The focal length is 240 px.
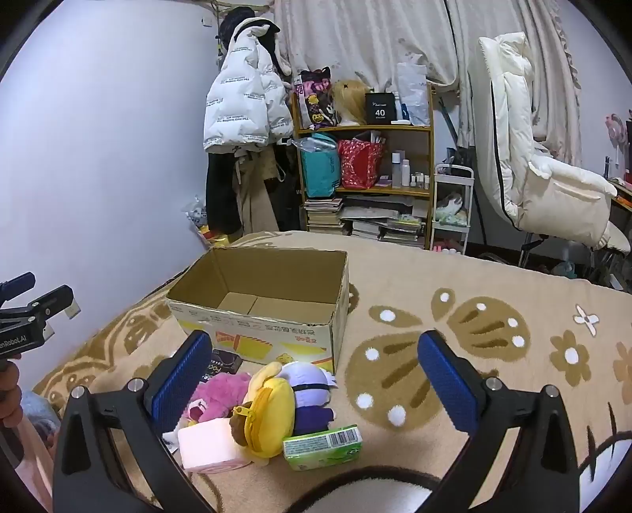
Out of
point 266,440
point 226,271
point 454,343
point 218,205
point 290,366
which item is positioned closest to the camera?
point 266,440

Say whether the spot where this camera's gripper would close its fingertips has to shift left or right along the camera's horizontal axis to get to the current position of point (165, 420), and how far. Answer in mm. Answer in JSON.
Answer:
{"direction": "left", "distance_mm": 52}

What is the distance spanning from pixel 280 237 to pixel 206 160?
0.98 m

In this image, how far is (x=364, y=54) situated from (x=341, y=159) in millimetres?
674

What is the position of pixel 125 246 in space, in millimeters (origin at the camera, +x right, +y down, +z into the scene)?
(-987, -79, 981)

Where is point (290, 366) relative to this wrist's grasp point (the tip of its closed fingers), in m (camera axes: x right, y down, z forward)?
(-0.032, 0.094, 0.155)

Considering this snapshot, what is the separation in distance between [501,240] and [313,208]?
1187 millimetres

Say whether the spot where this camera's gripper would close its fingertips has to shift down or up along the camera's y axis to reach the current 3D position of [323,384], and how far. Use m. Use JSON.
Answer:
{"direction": "down", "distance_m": 0.109}

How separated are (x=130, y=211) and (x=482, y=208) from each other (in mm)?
1947

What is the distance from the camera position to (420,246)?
1228 millimetres

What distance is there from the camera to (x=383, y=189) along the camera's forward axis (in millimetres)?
1170

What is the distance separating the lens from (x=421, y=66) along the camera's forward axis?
0.80m

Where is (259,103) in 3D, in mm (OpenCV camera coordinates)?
(-251, -711, 907)

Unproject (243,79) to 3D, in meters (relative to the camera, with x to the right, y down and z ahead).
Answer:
(-0.327, -0.828, 0.848)

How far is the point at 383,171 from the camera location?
127.0 cm

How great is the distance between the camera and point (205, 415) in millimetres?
220

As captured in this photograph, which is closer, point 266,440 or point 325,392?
point 266,440

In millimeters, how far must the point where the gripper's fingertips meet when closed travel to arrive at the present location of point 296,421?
175

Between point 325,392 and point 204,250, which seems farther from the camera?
point 204,250

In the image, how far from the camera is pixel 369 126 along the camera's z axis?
3.367 feet

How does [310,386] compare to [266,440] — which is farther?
[310,386]

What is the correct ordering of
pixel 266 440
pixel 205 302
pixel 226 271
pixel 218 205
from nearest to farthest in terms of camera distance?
1. pixel 266 440
2. pixel 205 302
3. pixel 226 271
4. pixel 218 205

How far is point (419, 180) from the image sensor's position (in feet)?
3.71

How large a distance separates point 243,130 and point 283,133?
25.0cm

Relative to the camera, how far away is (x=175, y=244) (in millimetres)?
1271

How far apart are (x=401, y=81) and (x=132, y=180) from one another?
1421 mm

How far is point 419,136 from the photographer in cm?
114.5
